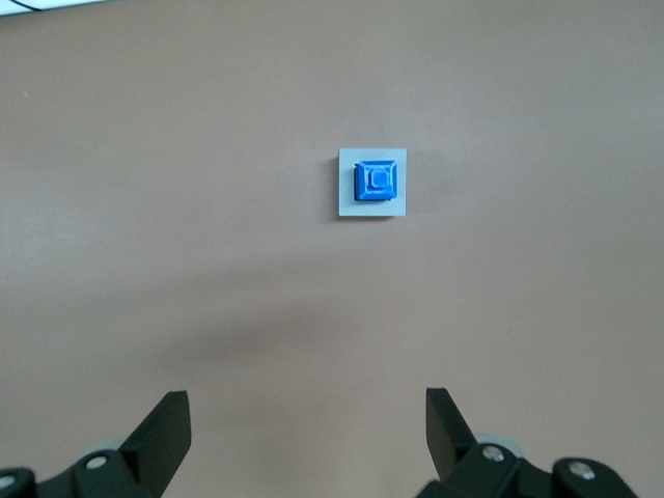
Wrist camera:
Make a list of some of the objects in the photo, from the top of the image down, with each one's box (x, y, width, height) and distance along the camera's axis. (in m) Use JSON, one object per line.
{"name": "light blue square block", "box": [338, 148, 69, 69], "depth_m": 0.541}
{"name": "blue plastic block", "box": [338, 148, 69, 69], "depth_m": 0.516}

